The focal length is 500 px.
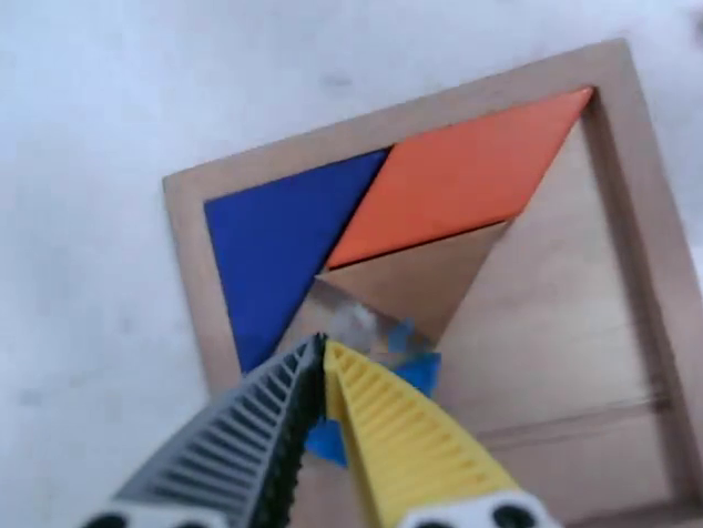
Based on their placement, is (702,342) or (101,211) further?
(101,211)

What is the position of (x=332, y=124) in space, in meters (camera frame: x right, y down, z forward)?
(-0.005, -0.035, 0.127)

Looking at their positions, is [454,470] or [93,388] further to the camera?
[93,388]

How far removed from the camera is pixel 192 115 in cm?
14.0

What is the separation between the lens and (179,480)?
0.08 m

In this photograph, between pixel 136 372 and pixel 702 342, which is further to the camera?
pixel 136 372

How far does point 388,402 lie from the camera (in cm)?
10.1

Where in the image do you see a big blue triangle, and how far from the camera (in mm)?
(276,246), 127 mm

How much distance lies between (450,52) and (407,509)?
110 mm

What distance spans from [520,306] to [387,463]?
59 mm

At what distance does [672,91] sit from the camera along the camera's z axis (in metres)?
0.12

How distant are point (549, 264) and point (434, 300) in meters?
0.03

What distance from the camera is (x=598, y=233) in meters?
0.12

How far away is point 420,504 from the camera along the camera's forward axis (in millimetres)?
77

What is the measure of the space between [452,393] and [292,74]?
0.311 ft

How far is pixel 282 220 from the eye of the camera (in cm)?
12.7

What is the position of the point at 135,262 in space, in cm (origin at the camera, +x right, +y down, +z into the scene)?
(-6.0, 0.0, 14.0)

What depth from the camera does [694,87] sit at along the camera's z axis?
0.408ft
